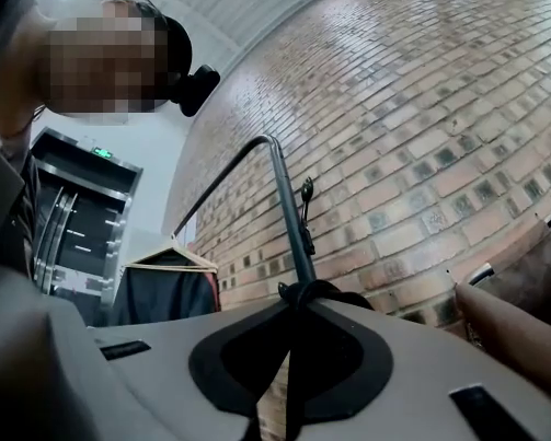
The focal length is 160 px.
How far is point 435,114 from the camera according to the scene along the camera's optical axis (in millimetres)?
275

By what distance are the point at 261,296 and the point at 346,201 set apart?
1.424 feet

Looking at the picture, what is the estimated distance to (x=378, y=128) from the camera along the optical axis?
0.398m

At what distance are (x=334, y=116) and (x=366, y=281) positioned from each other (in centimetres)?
57.3

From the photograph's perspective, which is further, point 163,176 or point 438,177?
point 163,176

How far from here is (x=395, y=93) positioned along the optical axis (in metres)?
0.367

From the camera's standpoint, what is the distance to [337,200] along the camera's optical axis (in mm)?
452

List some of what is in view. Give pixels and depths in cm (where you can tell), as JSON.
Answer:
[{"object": "hanger", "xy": [174, 246]}, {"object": "pole", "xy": [289, 217], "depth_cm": 25.8}]

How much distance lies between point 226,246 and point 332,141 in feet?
2.200

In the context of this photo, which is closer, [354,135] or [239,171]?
[354,135]

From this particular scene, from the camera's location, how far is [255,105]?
1077 mm

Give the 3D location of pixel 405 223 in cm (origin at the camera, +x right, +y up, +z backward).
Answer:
(29.4, -1.2, -31.0)

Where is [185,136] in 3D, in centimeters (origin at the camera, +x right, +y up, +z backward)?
(-204.5, 182.0, -326.4)

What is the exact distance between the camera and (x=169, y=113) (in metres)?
3.138

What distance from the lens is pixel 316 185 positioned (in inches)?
20.52

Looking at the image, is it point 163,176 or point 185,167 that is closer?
point 185,167

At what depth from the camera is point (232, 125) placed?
128.1cm

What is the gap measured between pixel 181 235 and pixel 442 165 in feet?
5.570
